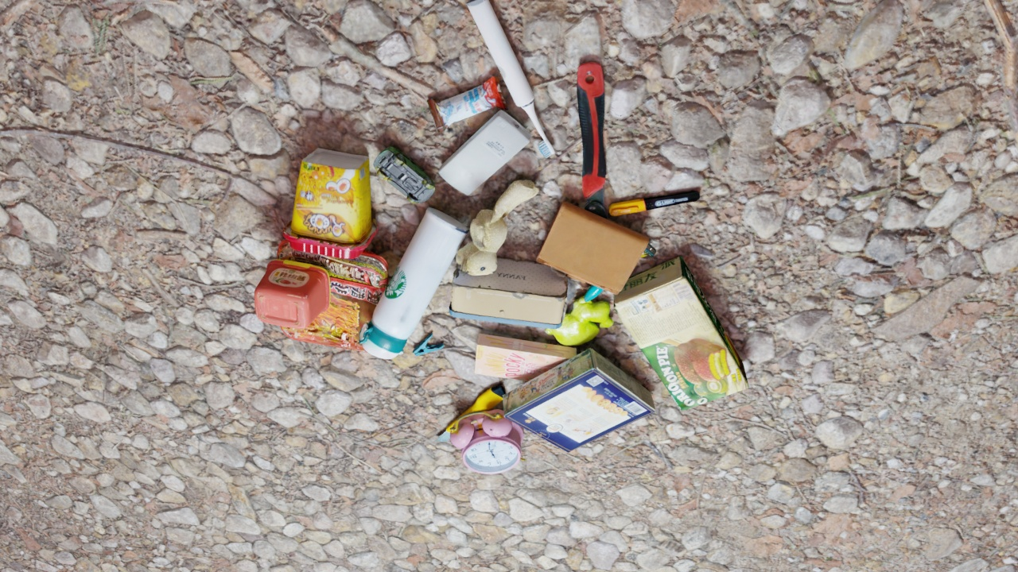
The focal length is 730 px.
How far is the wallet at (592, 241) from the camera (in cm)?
102.5
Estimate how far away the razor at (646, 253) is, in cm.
106.4
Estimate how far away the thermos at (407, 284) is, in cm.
104.2
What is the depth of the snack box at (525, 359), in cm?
117.2
